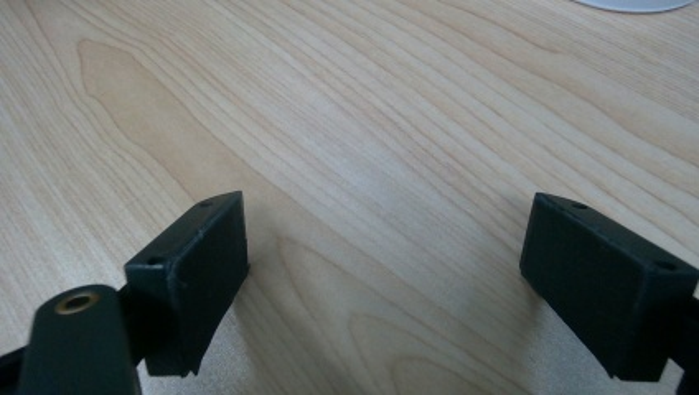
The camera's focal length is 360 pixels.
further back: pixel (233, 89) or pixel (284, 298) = pixel (233, 89)
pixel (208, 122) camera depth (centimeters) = 12.7
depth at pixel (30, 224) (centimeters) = 10.9
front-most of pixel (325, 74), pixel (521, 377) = pixel (521, 377)
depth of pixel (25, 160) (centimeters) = 12.1
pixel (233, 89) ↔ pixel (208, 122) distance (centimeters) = 1.7
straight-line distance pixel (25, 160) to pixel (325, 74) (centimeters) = 10.8
